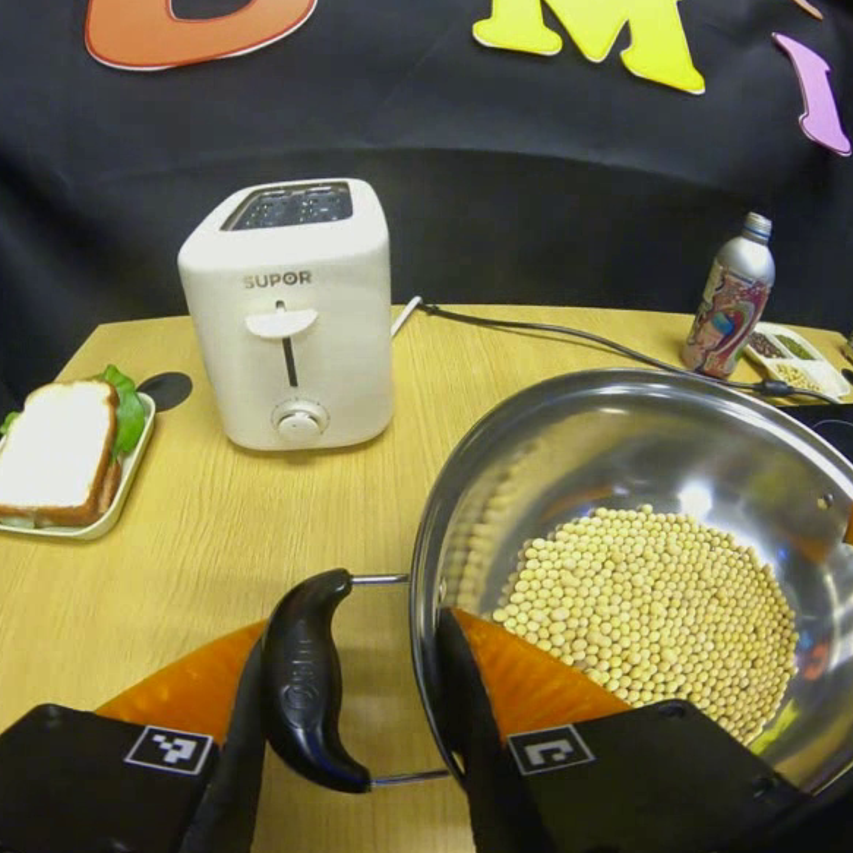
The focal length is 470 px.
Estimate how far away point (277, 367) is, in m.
0.250
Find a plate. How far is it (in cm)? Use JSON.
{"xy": [126, 463], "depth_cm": 28.1}
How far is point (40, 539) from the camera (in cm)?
24.4
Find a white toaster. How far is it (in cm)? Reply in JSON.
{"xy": [283, 261], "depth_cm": 21.2}
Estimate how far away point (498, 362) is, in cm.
39.5
